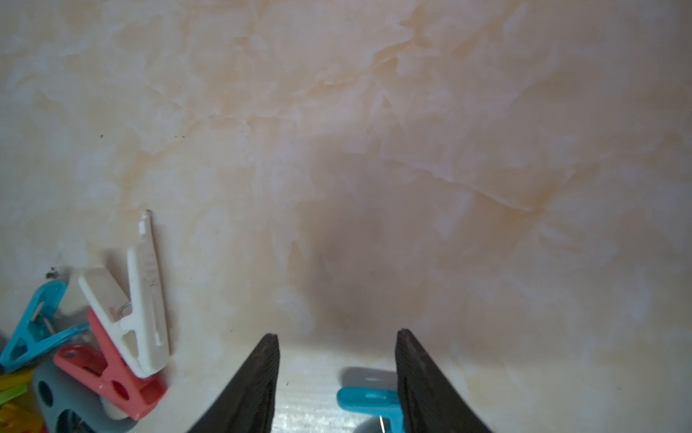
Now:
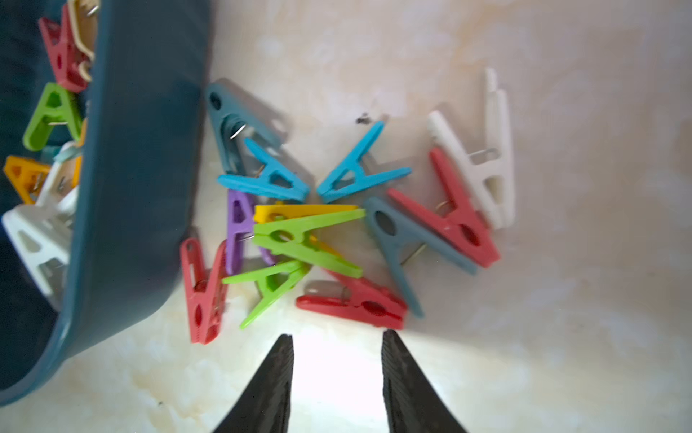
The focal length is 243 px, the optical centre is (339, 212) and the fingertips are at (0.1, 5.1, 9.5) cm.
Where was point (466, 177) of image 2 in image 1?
[109, 335]
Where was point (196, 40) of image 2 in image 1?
out of view
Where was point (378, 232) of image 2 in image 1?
[41, 404]
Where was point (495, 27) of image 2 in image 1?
[150, 172]
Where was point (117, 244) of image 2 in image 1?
out of view
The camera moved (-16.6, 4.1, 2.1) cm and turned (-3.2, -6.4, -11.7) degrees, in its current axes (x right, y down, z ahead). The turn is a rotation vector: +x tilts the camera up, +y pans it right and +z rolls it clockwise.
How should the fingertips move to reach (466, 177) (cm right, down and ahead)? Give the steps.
Match in image 1: (109, 335)
Lens distortion: small
Corrected for the turn = (109, 335) rotated by (3.2, 6.4, 11.7) degrees = (143, 267)
Disparity in x = 143 - 466 = -323 px
Pixels from centre = 143 - 339 = -196 px
Depth = (focal length * move right - pixels from centre * move ahead) / disparity = (243 * (-16.6) - (-196) * 2.1) / (-323) = (-4033.8 - (-411.6)) / (-323) = -3622.2 / (-323) = 11.2 cm
Right of the camera = (x - centre x) * depth / focal length = (466 - 339) * 11.2 / 243 = 5.9 cm
Down from the camera = (y - centre y) * depth / focal length = (177 - 212) * 11.2 / 243 = -1.6 cm
Offset = (right, down, depth) - fingertips = (5.9, -1.6, 11.2) - (0.1, 5.1, 9.5) = (5.8, -6.7, 1.7) cm
Between the fingers? no
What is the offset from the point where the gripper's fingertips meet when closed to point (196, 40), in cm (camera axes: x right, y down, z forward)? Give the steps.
Match in image 1: out of view, so can't triangulate
Depth by eye: about 13.8 cm
Right of the camera: about -8.1 cm
Down from the camera: about -9.1 cm
Offset = (right, down, depth) - fingertips = (-8.1, -9.1, 13.8) - (0.1, 5.1, 9.5) = (-8.2, -14.2, 4.3) cm
Between the fingers? no
